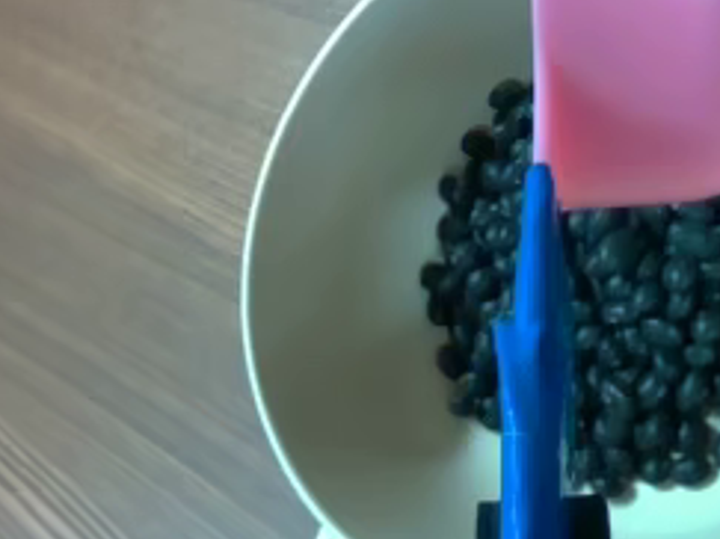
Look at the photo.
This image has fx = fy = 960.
Prompt: Not the pixel distance, the real one: how far is the point at (x=117, y=128) from the point at (x=573, y=81)? [inches]
Response: about 15.0 inches

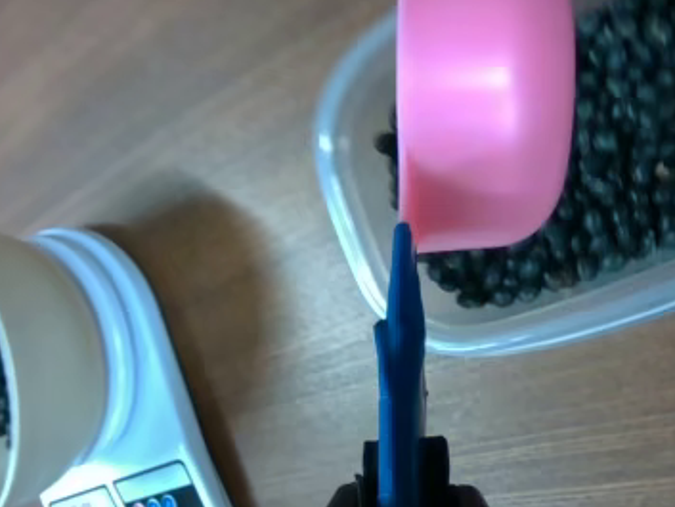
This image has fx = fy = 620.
Prompt: Not the pixel distance, the real one: how far is the point at (x=23, y=263) from the point at (x=524, y=272)? [inches]
Response: about 9.8 inches

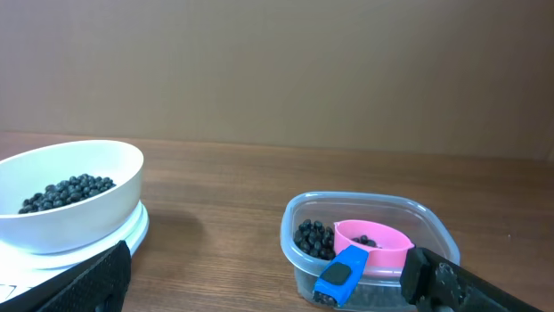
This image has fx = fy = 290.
Prompt: Not the pixel distance, the real one: how far is the point at (x=316, y=261) from the point at (x=309, y=46)? [inches]
Response: about 16.7 inches

